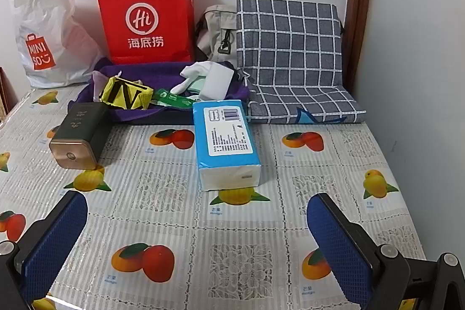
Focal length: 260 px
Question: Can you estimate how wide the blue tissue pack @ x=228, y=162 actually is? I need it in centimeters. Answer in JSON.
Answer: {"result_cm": 8.8}

